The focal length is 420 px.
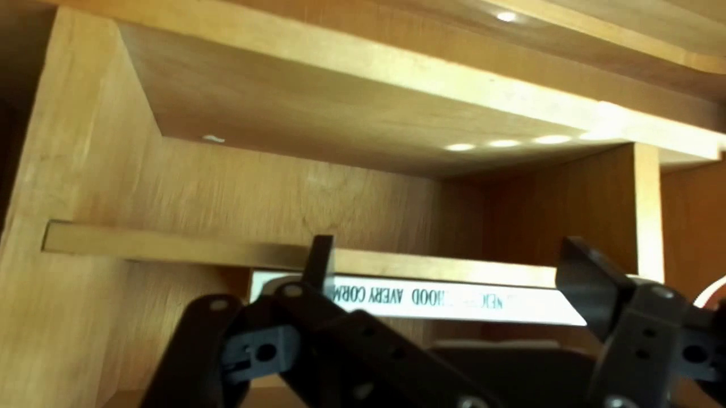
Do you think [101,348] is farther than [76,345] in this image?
Yes

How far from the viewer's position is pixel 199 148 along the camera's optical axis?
0.939 feet

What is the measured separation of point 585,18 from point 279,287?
39.0 centimetres

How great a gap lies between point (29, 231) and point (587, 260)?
181 millimetres

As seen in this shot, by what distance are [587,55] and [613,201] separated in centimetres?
23.5

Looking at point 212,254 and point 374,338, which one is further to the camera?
point 212,254

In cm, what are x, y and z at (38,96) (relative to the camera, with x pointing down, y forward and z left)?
(-3.6, 13.8, 10.8)

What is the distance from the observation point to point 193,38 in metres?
0.159

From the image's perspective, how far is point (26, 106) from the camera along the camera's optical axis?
239 mm

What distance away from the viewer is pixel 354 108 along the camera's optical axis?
21.3 centimetres

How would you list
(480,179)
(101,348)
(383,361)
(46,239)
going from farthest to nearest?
(480,179) > (101,348) > (46,239) > (383,361)

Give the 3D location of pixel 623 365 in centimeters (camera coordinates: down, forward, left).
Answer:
(3.1, 8.0, -4.9)

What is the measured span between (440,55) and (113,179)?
0.286 m

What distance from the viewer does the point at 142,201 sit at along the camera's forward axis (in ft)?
0.795

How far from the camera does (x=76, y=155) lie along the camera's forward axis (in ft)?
0.458

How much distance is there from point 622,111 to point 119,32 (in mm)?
246

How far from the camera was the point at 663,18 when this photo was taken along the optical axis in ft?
1.221

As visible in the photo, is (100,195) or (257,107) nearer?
(100,195)

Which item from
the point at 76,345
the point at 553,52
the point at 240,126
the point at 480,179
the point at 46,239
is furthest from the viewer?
the point at 553,52

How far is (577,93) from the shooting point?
0.422m

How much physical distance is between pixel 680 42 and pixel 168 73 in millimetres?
461

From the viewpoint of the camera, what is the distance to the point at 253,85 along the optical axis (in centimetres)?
19.5

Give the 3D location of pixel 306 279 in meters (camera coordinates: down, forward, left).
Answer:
(0.022, 0.124, 0.018)
